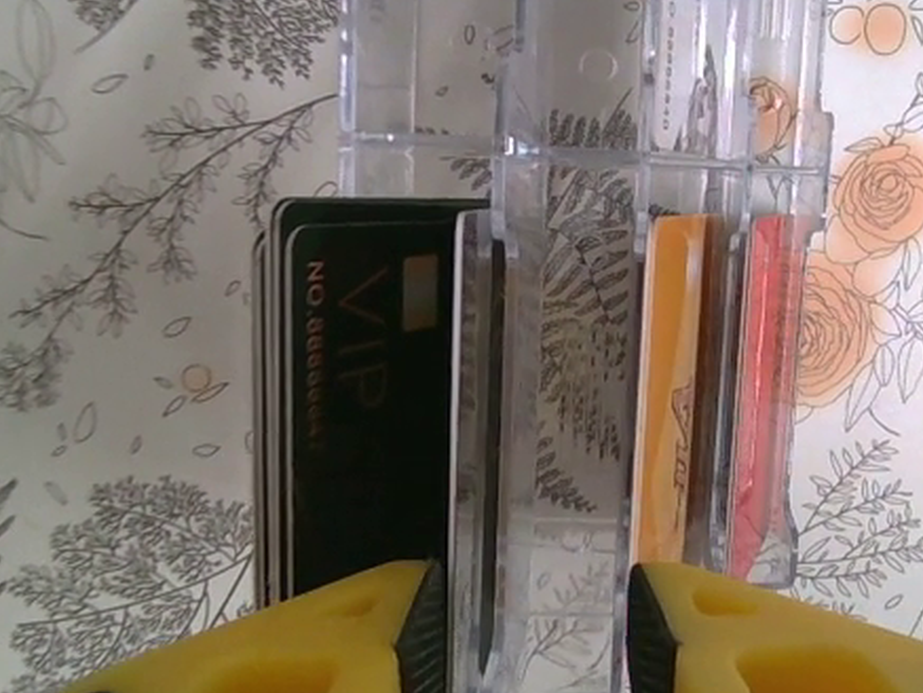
Question: Would shifting the yellow-orange card located at (x=653, y=499) to the left, in the camera's view, reduce its clearance from the thin dark card located at (x=372, y=286)?
(a) yes
(b) no
Answer: a

Question: If this photo were flipped top to bottom, would the yellow-orange card located at (x=653, y=499) appear to the right or left of the thin dark card located at (x=372, y=286)?
(a) right
(b) left
Answer: a

Question: Sliding a ruler held flat across the picture from its bottom edge upward, which of the thin dark card located at (x=372, y=286) or the yellow-orange card located at (x=653, y=499) does the ruler reach first?
(a) the thin dark card
(b) the yellow-orange card
Answer: b

